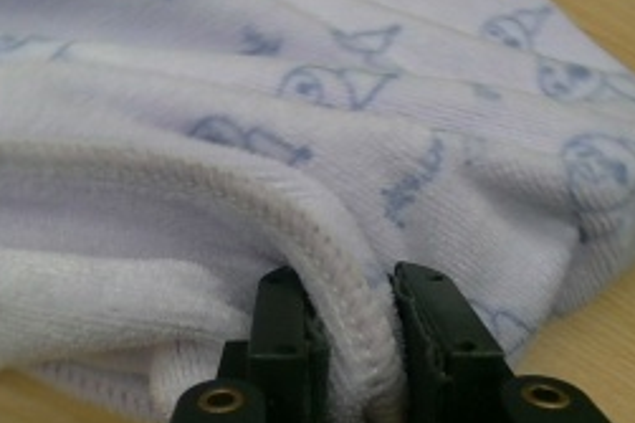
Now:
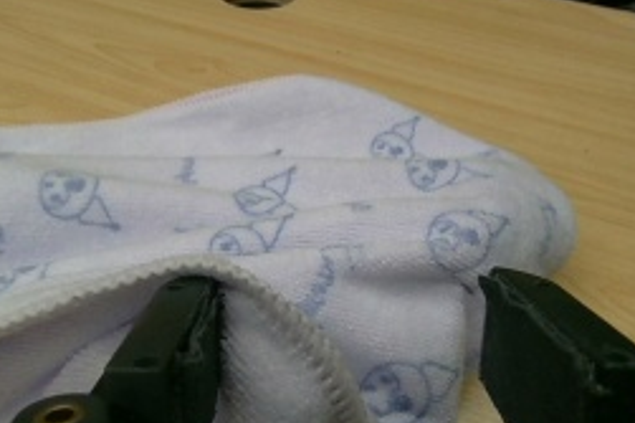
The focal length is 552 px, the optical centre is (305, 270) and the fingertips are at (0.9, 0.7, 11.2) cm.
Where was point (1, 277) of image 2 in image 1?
[6, 36]
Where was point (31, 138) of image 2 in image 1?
out of view
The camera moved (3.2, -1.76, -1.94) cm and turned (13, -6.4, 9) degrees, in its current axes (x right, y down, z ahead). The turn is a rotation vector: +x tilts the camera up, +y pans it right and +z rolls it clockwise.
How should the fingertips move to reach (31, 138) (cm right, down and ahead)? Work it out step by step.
Same point in image 1: out of view, so can't triangulate
Estimated depth ≈ 22.2 cm
Right of the camera = (x - centre x) × depth / focal length = (31 - 305) × 22.2 / 552 = -11.0 cm
Down from the camera = (y - centre y) × depth / focal length = (138 - 270) × 22.2 / 552 = -5.3 cm
Offset = (right, down, depth) - fingertips = (-11.0, -5.3, 22.2) - (0.9, 0.7, 11.2) = (-11.9, -6.0, 11.0) cm
Would closing now pinch that exact spot? no
